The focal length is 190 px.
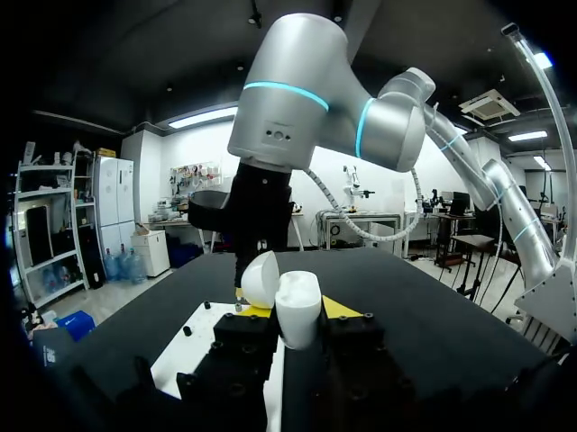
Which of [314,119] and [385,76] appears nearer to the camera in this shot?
[314,119]

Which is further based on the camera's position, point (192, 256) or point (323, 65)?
point (192, 256)

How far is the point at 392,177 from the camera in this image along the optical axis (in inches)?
116.07

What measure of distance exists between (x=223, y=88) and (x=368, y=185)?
294.9 centimetres

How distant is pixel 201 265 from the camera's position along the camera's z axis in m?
0.529

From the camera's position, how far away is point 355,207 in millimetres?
2712

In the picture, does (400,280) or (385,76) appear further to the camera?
(385,76)

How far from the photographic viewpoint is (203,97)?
2343mm

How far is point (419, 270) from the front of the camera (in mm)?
431

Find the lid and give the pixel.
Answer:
[260, 280]

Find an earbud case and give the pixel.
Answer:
(297, 307)

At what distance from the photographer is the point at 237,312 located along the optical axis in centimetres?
28.0

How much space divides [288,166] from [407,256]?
318.0 cm

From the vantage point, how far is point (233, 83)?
2.301 meters

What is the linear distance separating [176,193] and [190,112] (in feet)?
4.990

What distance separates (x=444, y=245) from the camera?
2.455 metres

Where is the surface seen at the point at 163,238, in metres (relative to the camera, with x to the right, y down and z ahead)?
(-2.046, 0.182, 2.277)

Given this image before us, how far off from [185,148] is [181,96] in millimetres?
1053

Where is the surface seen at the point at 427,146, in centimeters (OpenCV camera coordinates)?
(250.9, -160.7, 293.9)
